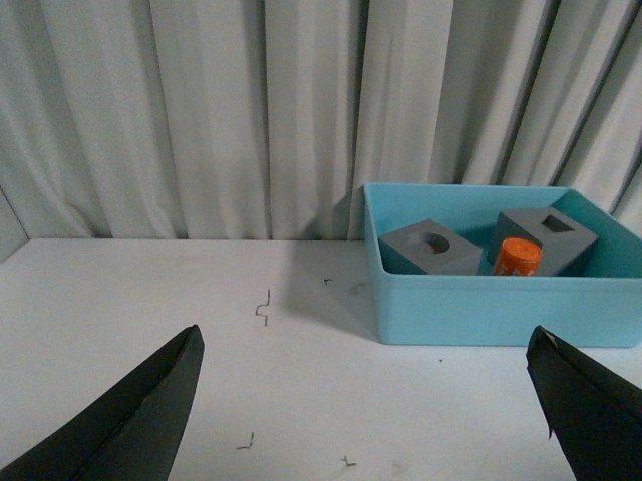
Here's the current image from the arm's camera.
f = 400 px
Q1. What's the camera depth reading for the spot at 162,270? Give it in metres.
A1. 0.574

Q2. What distance is there between the spot at 521,161 and the spot at 25,444? Give it in metres.
A2. 0.670

Q3. Find the depth of the spot at 25,444. Give it in metres.
A3. 0.352

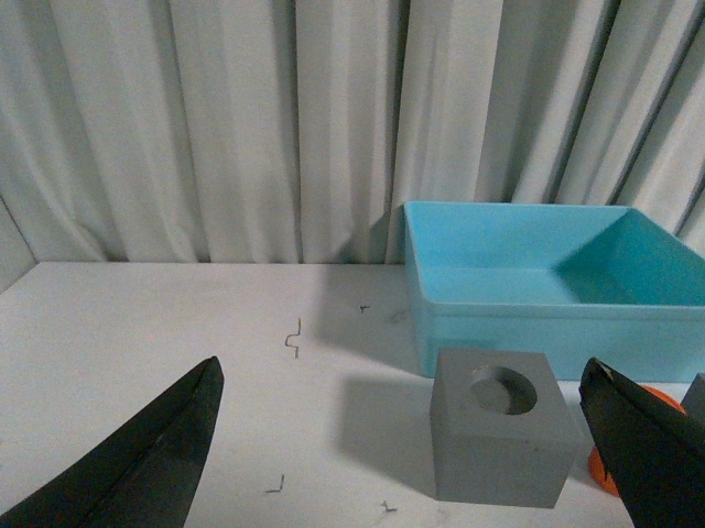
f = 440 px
Q4. What's the camera depth reading for the spot at 281,21? Give it in metres.
A4. 0.468

Q5. What distance is there between the spot at 308,505 and the spot at 427,34? Give it in metres.
A5. 0.463

Q6. Find the depth of the spot at 197,162. Give it in metres.
A6. 0.548

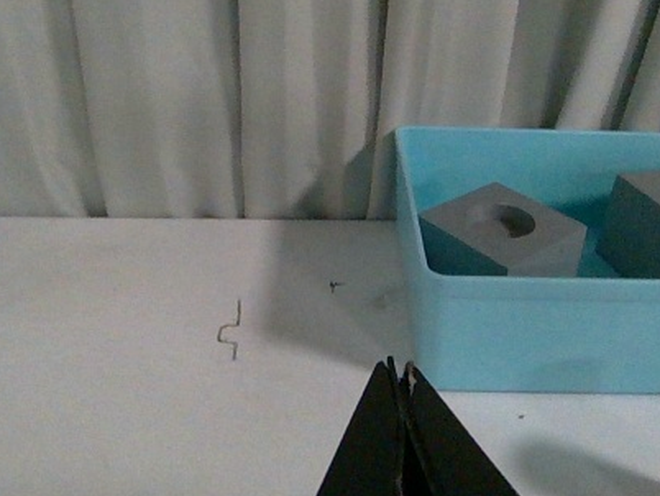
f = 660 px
Q7. What's the camera depth reading for the spot at 598,273? Give it in metres.
A7. 0.578

Q8. What distance is there between the spot at 598,273 and the spot at 481,411? Give it in metres.
A8. 0.205

Q9. Find the depth of the spot at 481,411. Give it in metres.
A9. 0.449

